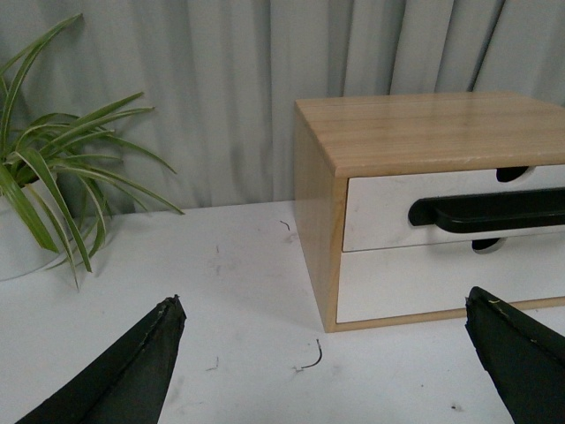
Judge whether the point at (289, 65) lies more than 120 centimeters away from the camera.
no
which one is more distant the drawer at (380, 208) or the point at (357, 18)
The point at (357, 18) lies farther out.
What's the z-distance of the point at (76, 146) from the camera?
54 centimeters, roughly.
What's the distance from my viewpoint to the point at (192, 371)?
I'd say 37 centimeters.
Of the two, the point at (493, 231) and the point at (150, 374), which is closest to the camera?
The point at (150, 374) is closer.
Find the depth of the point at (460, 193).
The depth is 33 centimeters.
